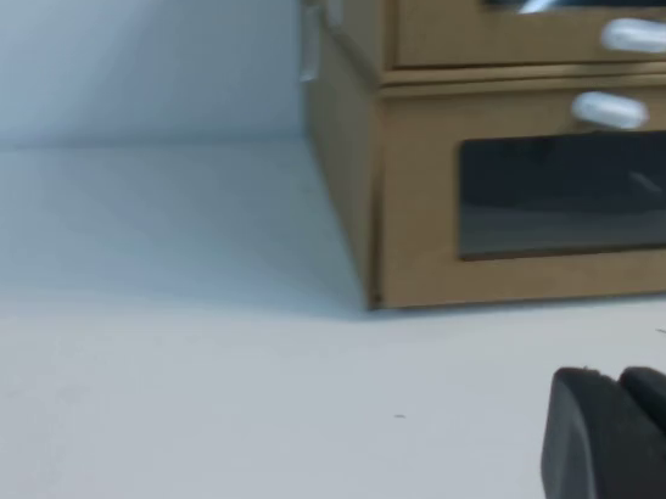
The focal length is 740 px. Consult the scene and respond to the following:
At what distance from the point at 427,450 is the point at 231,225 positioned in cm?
26.6

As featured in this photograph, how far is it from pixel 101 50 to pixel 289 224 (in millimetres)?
257

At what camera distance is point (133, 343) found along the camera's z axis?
41.9 cm

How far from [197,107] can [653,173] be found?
1.378 ft

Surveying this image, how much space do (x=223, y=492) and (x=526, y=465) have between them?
0.139 meters

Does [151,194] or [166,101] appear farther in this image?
[166,101]

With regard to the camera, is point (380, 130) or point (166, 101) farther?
point (166, 101)

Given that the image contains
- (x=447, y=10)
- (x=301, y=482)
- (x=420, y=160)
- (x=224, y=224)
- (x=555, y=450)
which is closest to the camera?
(x=555, y=450)

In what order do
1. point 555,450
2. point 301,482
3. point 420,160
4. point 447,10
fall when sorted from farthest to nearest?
1. point 420,160
2. point 447,10
3. point 301,482
4. point 555,450

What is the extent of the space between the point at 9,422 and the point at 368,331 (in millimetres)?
198

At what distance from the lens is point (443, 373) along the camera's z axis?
0.401 meters

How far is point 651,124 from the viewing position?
41.6 centimetres

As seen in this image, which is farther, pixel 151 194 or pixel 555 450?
pixel 151 194

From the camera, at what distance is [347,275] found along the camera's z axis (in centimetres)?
49.3

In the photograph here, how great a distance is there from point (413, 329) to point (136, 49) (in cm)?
39.4

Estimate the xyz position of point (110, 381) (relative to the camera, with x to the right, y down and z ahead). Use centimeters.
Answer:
(-11.8, 7.0, 38.9)

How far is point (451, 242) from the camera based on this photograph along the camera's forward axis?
1.415ft

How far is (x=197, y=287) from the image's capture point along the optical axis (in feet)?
1.560

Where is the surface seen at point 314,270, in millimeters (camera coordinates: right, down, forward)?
(-12, 14, 498)

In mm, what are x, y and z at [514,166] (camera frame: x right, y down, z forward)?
(103, -47, 424)

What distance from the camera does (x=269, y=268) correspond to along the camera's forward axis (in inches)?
19.68

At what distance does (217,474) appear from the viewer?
33.1cm

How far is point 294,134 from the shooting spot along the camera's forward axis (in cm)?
73.0
